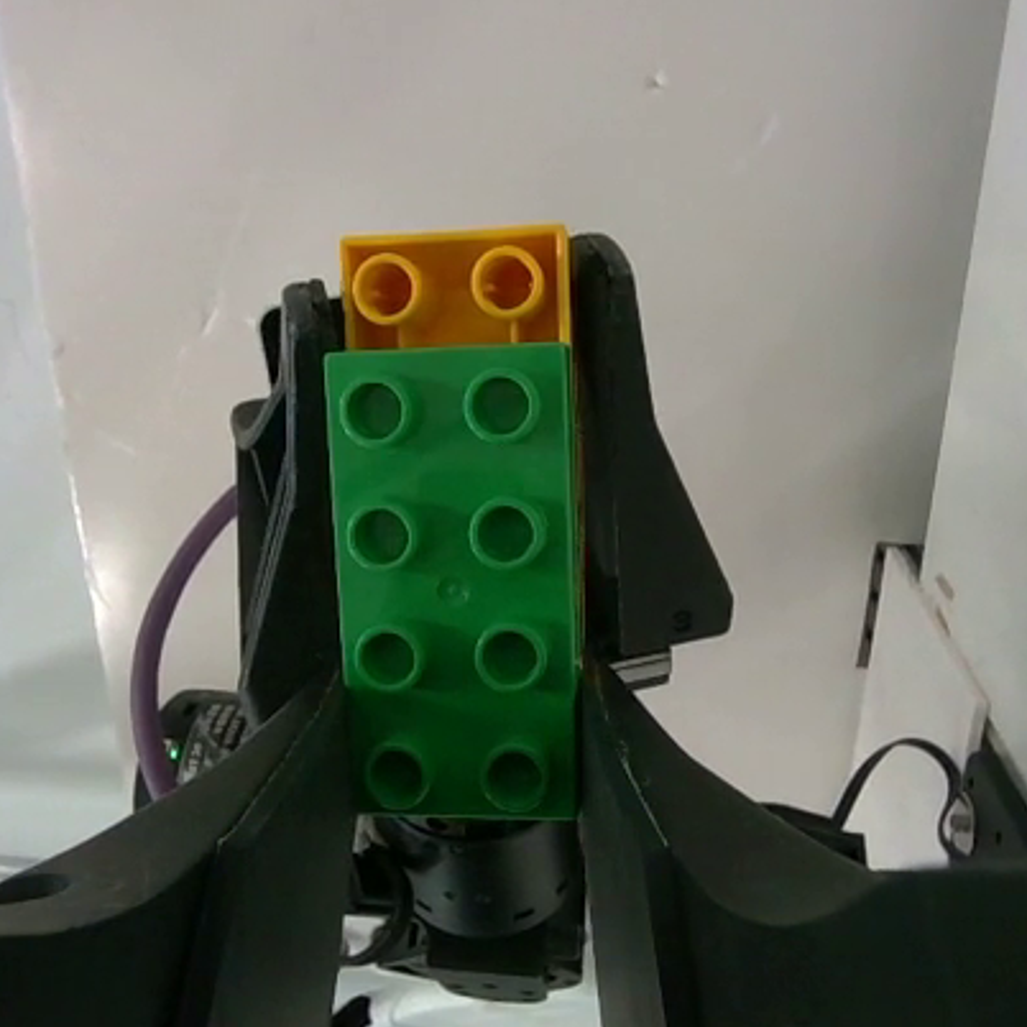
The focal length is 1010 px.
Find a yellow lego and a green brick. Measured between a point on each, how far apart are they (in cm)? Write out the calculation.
Yellow lego: pixel (420, 289), depth ~ 13.3 cm
Green brick: pixel (448, 438), depth ~ 12.9 cm
Difference in the image plane ~ 2.0 cm
Depth difference = 13.3 - 12.9 = 0.4 cm
Straight-line distance = sqrt(difference in the image plane**2 + depth difference**2) = sqrt(2.0**2 + 0.4**2) = 2.0 cm
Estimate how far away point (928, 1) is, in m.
0.54
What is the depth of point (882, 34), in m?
0.55
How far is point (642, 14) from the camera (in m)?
0.55
